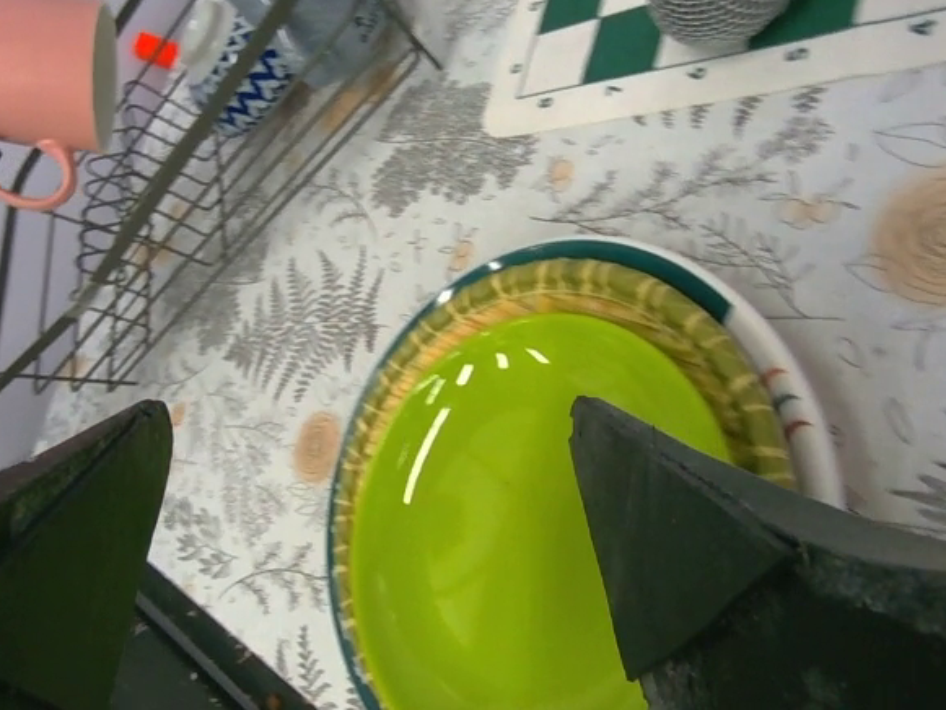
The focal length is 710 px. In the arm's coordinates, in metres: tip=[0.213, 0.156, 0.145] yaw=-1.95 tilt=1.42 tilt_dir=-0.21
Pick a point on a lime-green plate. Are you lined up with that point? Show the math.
Lime-green plate: pixel (523, 499)
Where the gripper would land if lowered vertically: (683, 511)
Error right in the image ≈ -0.045 m
Error up in the image ≈ 0.008 m
Image right, in the arm's axes = (cos(yaw), sin(yaw)) = (cos(-1.95), sin(-1.95)) = (-0.370, -0.929)
Image up, in the arm's axes = (-sin(yaw), cos(yaw)) = (0.929, -0.370)
Move = error right * image right + error up * image up = -0.045 * (-0.370, -0.929) + 0.008 * (0.929, -0.370) = (0.024, 0.039) m
New position = tip + move = (0.213, 0.156) + (0.024, 0.039) = (0.237, 0.195) m
Length of the move = sqrt(0.024^2 + 0.039^2) = 0.046 m
Lined up (within 0.02 m)? 0.046 >= 0.02, so no
